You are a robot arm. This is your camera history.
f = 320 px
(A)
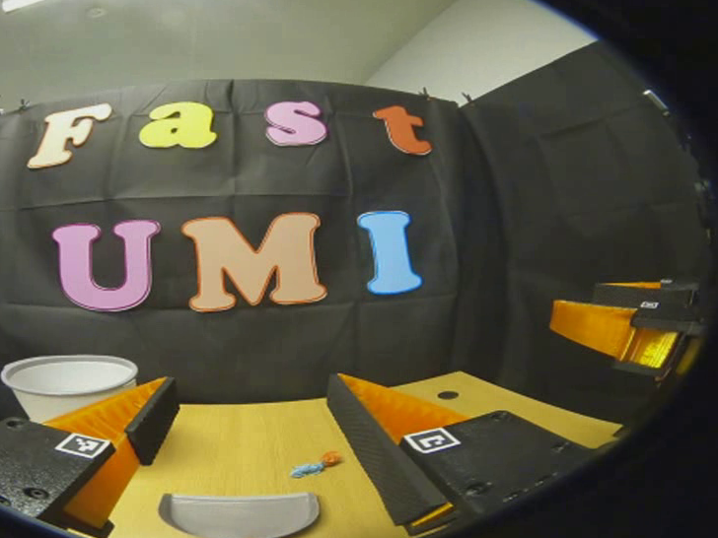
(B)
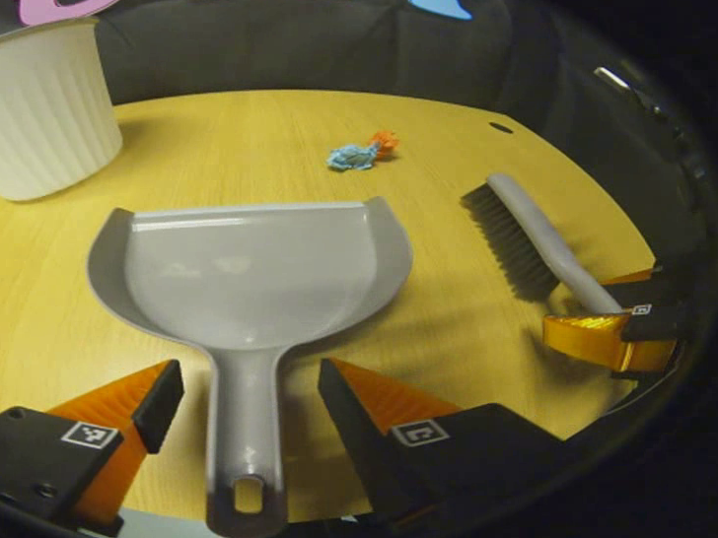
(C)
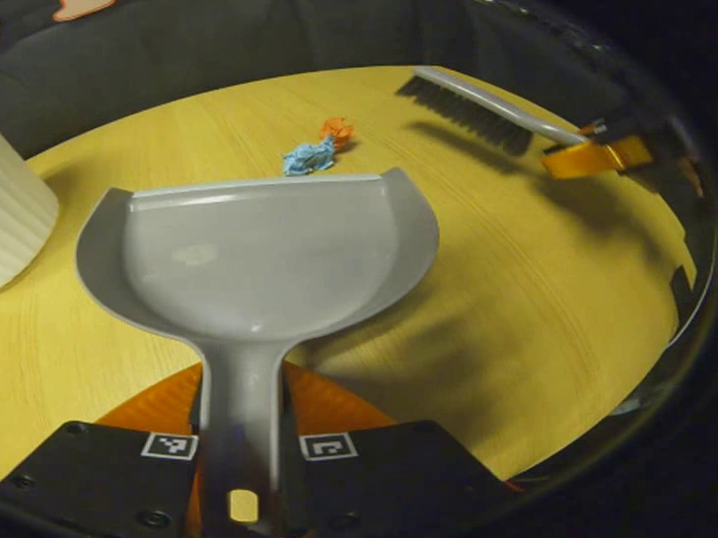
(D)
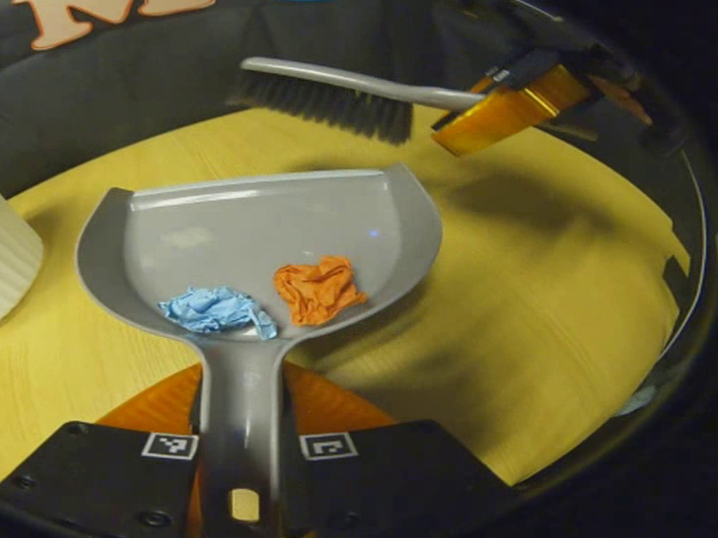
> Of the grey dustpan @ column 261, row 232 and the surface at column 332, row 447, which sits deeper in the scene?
the grey dustpan @ column 261, row 232
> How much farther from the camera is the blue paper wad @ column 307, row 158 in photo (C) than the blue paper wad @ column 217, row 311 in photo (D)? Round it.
11 centimeters
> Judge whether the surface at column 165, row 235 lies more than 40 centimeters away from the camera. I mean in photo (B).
no
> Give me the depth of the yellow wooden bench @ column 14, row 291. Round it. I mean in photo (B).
about 13 centimeters
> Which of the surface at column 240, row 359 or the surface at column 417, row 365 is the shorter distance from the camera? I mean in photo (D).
the surface at column 240, row 359
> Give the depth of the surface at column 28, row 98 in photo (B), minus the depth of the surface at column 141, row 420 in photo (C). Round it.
3 centimeters
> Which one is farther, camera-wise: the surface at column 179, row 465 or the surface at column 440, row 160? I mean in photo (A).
the surface at column 440, row 160
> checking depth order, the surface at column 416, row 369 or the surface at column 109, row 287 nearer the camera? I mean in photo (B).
the surface at column 109, row 287
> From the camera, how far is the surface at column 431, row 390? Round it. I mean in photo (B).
about 18 centimeters
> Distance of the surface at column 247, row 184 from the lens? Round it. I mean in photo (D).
about 19 centimeters
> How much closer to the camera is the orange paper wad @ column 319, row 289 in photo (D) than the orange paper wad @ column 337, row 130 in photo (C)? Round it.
11 centimeters
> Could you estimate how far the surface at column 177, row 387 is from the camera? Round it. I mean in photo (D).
about 10 centimeters
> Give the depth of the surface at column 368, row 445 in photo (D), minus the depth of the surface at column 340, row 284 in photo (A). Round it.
-72 centimeters
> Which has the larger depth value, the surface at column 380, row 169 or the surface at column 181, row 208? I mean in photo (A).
the surface at column 380, row 169
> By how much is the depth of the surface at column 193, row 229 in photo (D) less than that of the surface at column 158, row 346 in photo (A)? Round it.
44 centimeters
